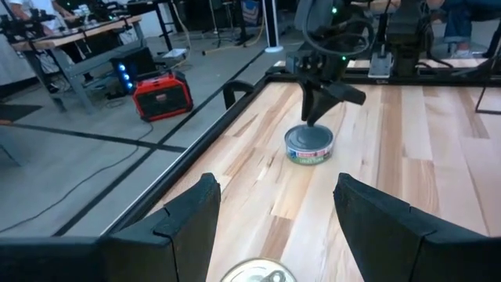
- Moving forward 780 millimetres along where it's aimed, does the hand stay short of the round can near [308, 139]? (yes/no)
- no
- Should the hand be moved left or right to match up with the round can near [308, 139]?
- right
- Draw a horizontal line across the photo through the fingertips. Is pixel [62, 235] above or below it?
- below
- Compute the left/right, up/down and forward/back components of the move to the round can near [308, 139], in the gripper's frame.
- 90 millimetres right, 95 millimetres down and 340 millimetres forward
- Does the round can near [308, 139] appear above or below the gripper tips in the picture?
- above
